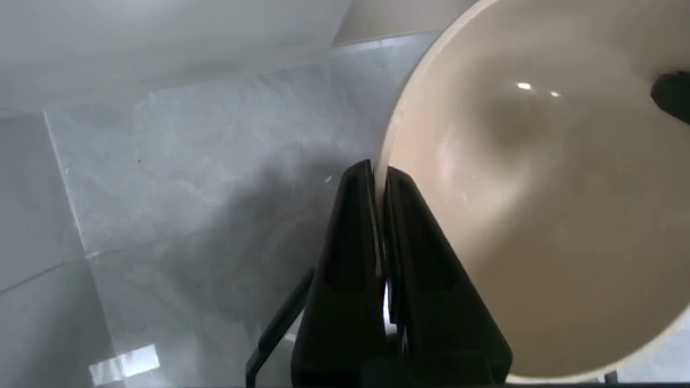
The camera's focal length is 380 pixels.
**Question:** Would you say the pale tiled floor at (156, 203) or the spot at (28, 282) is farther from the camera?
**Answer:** the pale tiled floor at (156, 203)

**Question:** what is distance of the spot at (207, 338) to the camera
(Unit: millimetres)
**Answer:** 677 mm

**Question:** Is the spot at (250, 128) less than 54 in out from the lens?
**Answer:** yes

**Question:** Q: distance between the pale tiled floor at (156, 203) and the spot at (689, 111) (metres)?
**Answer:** 0.651 m

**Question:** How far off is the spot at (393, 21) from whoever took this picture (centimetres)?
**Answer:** 49.8 cm

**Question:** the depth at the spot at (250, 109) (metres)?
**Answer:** 0.612 m

